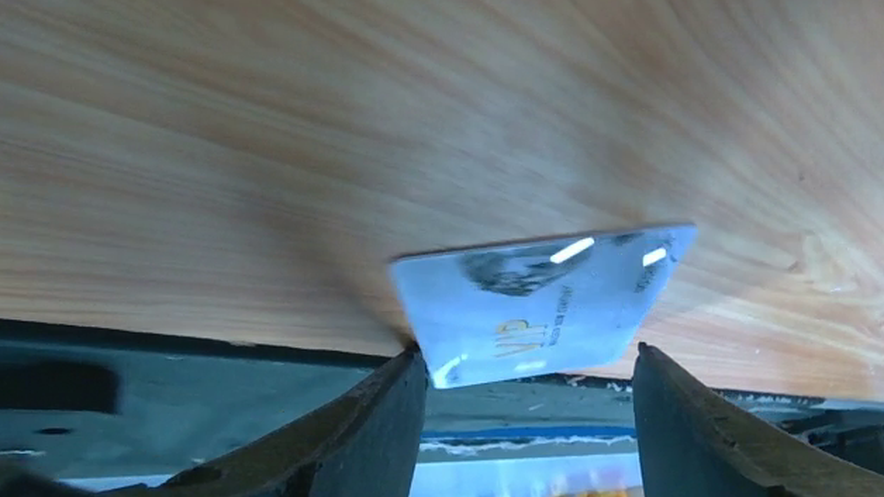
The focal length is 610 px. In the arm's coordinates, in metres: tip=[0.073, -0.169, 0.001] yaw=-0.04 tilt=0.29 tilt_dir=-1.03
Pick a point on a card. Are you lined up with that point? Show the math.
Card: at (527, 309)
Spot straight below the gripper: (524, 347)
Gap right in the picture ≈ 0.000 m
Gap up in the picture ≈ 0.028 m
Picture right, in the arm's axes = (cos(yaw), sin(yaw)) = (cos(-0.04), sin(-0.04)) = (0.999, -0.040)
Picture up, in the arm's axes = (-sin(yaw), cos(yaw)) = (0.040, 0.999)
Move = gap right × picture right + gap up × picture up = 0.000 × (0.999, -0.040) + 0.028 × (0.040, 0.999) = (0.001, 0.028) m
New position = tip + move = (0.073, -0.169) + (0.001, 0.028) = (0.074, -0.141) m
Length of the move = √(0.001² + 0.028²) = 0.028 m
Lined up (within 0.02 m)? 0.028 ≥ 0.02, so no
